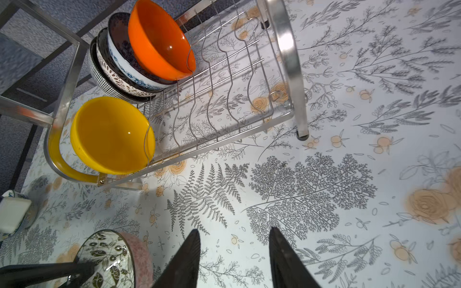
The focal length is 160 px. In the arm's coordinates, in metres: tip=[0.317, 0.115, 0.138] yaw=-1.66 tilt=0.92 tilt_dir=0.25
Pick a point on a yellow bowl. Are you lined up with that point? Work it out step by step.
Yellow bowl: pixel (109, 134)
Where the gripper would land if it went straight down: (273, 226)
Offset right in the image ≈ -0.216 m
Offset up in the image ≈ 0.115 m
Image right, in the arm's axes = (cos(yaw), sin(yaw)) = (cos(-1.66), sin(-1.66)) = (-0.089, -0.996)
Image up, in the arm's axes = (-sin(yaw), cos(yaw)) = (0.996, -0.089)
Move = offset right * image right + offset up * image up = -0.216 * (-0.089, -0.996) + 0.115 * (0.996, -0.089) = (0.134, 0.205) m
New position = tip + move = (0.317, 0.115) + (0.134, 0.205) = (0.451, 0.320) m
Length of the move = sqrt(0.134^2 + 0.205^2) = 0.245 m
Lined up (within 0.02 m)? 0.245 >= 0.02, so no
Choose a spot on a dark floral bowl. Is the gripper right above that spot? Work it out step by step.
Dark floral bowl: pixel (109, 256)
Where the gripper would land if it went straight down: (273, 226)
Offset right in the image ≈ -0.220 m
Offset up in the image ≈ -0.040 m
Image right, in the arm's axes = (cos(yaw), sin(yaw)) = (cos(-1.66), sin(-1.66)) = (-0.089, -0.996)
Image up, in the arm's axes = (-sin(yaw), cos(yaw)) = (0.996, -0.089)
Move = offset right * image right + offset up * image up = -0.220 * (-0.089, -0.996) + (-0.040) * (0.996, -0.089) = (-0.020, 0.223) m
New position = tip + move = (0.317, 0.115) + (-0.020, 0.223) = (0.297, 0.338) m
Length of the move = sqrt((-0.020)^2 + 0.223^2) = 0.224 m
Lined up (within 0.02 m)? 0.224 >= 0.02, so no
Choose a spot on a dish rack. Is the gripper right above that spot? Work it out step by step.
Dish rack: pixel (287, 50)
Where the gripper would land if it went straight down: (273, 226)
Offset right in the image ≈ 0.044 m
Offset up in the image ≈ 0.114 m
Image right, in the arm's axes = (cos(yaw), sin(yaw)) = (cos(-1.66), sin(-1.66)) = (-0.089, -0.996)
Image up, in the arm's axes = (-sin(yaw), cos(yaw)) = (0.996, -0.089)
Move = offset right * image right + offset up * image up = 0.044 * (-0.089, -0.996) + 0.114 * (0.996, -0.089) = (0.110, -0.054) m
New position = tip + move = (0.317, 0.115) + (0.110, -0.054) = (0.427, 0.061) m
Length of the move = sqrt(0.110^2 + (-0.054)^2) = 0.123 m
Lined up (within 0.02 m)? 0.123 >= 0.02, so no
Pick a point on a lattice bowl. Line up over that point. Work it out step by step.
Lattice bowl: pixel (95, 72)
Where the gripper would land if it went straight down: (273, 226)
Offset right in the image ≈ -0.227 m
Offset up in the image ≈ 0.198 m
Image right, in the arm's axes = (cos(yaw), sin(yaw)) = (cos(-1.66), sin(-1.66)) = (-0.089, -0.996)
Image up, in the arm's axes = (-sin(yaw), cos(yaw)) = (0.996, -0.089)
Move = offset right * image right + offset up * image up = -0.227 * (-0.089, -0.996) + 0.198 * (0.996, -0.089) = (0.217, 0.208) m
New position = tip + move = (0.317, 0.115) + (0.217, 0.208) = (0.534, 0.323) m
Length of the move = sqrt(0.217^2 + 0.208^2) = 0.301 m
Already lined up (within 0.02 m)? 0.301 >= 0.02, so no
